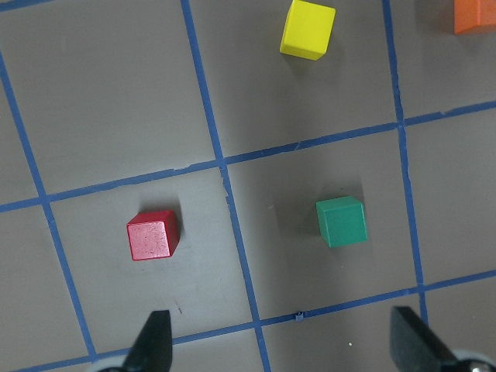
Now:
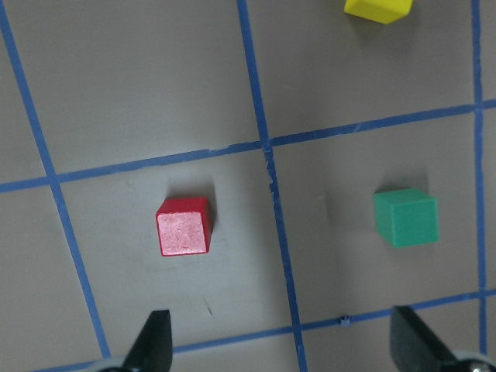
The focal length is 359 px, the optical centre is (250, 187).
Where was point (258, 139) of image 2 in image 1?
[214, 158]
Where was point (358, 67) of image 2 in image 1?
[293, 97]
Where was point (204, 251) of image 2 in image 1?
[168, 255]
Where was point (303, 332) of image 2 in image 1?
[263, 327]
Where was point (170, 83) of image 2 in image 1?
[138, 116]
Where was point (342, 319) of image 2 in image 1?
[296, 315]
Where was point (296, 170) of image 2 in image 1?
[248, 184]
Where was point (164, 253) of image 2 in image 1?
[135, 257]
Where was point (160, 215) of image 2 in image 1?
[130, 226]
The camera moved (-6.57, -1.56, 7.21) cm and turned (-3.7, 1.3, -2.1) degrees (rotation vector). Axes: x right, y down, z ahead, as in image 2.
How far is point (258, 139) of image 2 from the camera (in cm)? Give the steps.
Same point in image 1: (214, 158)
Lens distortion: small
Corrected for the turn = (214, 158) rotated by (3.7, -1.3, 2.1) degrees = (207, 133)
Disparity in x = 207 - 258 = -51 px
Pixels from centre = 207 - 250 = -43 px
Depth = (focal length × move right - pixels from centre × move ahead) / disparity = (359 × (-6.57) - (-43) × 7.21) / (-51) = (-2358.63 - (-310.03)) / (-51) = -2048.6 / (-51) = 40.2 cm
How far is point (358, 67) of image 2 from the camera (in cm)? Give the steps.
Same point in image 1: (293, 97)
Lens distortion: small
Corrected for the turn = (293, 97) rotated by (3.7, -1.3, 2.1) degrees = (289, 74)
Disparity in x = 289 - 358 = -69 px
Pixels from centre = 289 - 250 = 39 px
Depth = (focal length × move right - pixels from centre × move ahead) / disparity = (359 × (-6.57) - 39 × 7.21) / (-69) = (-2358.63 - 281.19) / (-69) = -2639.82 / (-69) = 38.3 cm
